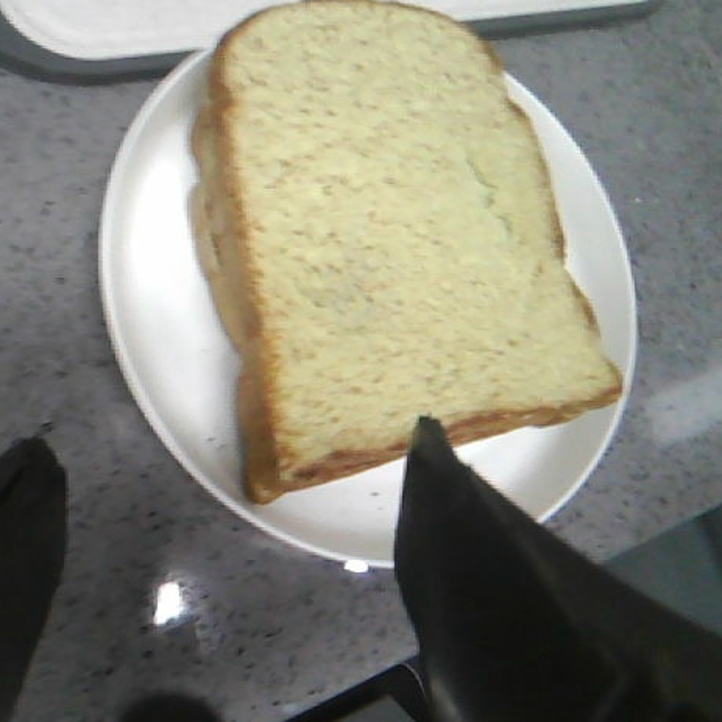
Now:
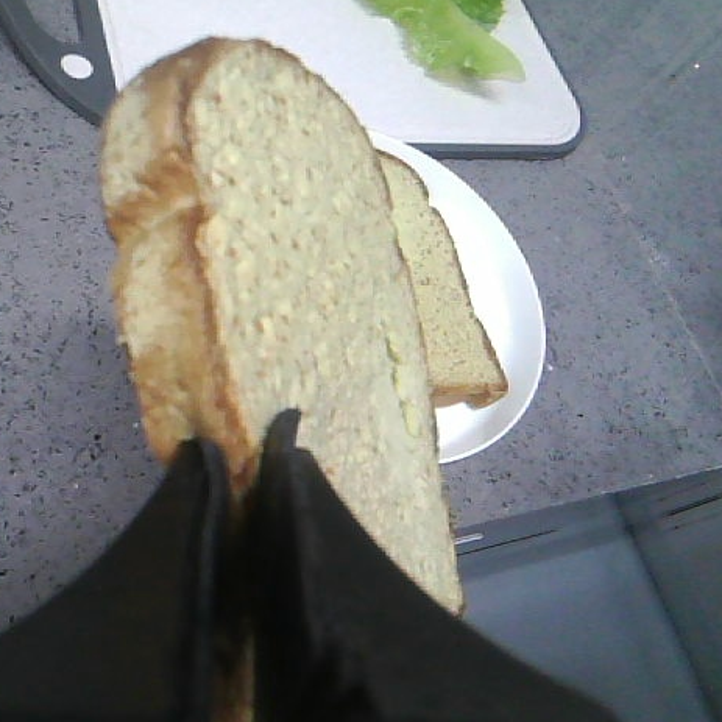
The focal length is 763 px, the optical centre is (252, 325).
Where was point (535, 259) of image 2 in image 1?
[613, 181]
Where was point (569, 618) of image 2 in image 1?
hidden
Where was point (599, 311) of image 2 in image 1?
[696, 247]
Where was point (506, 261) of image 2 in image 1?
[579, 200]
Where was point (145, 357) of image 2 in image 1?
moved
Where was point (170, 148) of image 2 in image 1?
moved
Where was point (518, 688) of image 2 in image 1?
on the gripper
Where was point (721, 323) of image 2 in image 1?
out of view
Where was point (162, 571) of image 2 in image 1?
on the gripper
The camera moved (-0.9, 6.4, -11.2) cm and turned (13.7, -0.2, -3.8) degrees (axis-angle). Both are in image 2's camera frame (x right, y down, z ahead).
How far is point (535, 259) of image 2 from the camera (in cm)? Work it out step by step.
Same point in image 1: (613, 181)
Lens distortion: small
With the camera's turn undone = (613, 181) rotated by (-13.7, 0.2, 3.8) degrees = (614, 389)
Disparity in y = 389 - 259 = 130 px
Pixels from centre = 389 - 325 = 64 px
Depth = (focal length * move down - pixels from centre * move ahead) / disparity = (763 * 6.4 - 64 * (-11.2)) / 130 = (4883.2 - (-716.8)) / 130 = 5600 / 130 = 43.1 cm
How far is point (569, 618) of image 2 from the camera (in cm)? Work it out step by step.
Same point in image 1: hidden, so can't triangulate
Depth by eye ≈ 112.3 cm
